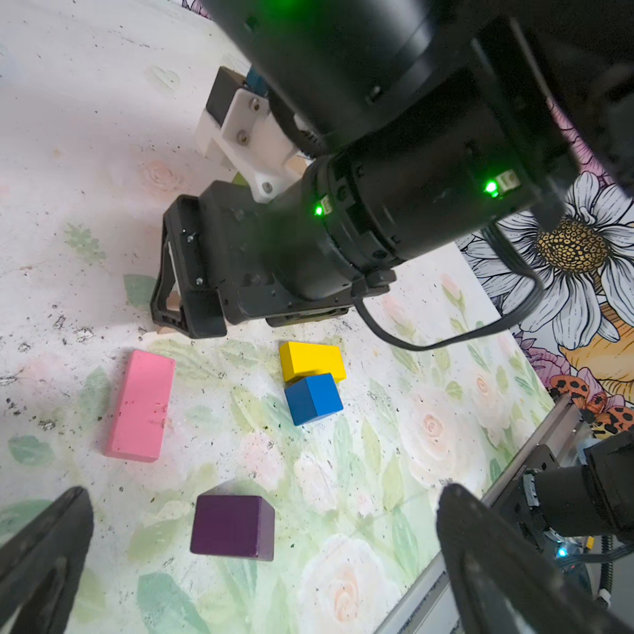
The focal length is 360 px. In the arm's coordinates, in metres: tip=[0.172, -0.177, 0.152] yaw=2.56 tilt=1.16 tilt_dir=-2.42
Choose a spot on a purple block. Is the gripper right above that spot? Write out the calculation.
Purple block: at (233, 526)
Going straight down, the gripper lands at: (126, 546)
Error right in the picture: about 0.055 m
Error up in the picture: about 0.010 m
Picture right, in the arm's axes = (cos(yaw), sin(yaw)) = (cos(2.56), sin(2.56)) = (-0.836, 0.549)
Picture up, in the arm's axes = (-sin(yaw), cos(yaw)) = (-0.549, -0.836)
Move = error right * picture right + error up * picture up = 0.055 * (-0.836, 0.549) + 0.010 * (-0.549, -0.836) = (-0.051, 0.022) m
Target = tip + move = (0.172, -0.177) + (-0.051, 0.022) = (0.121, -0.155) m
Distance to move = sqrt((-0.051)^2 + 0.022^2) = 0.056 m
Lined up (within 0.02 m)? 0.056 >= 0.02, so no
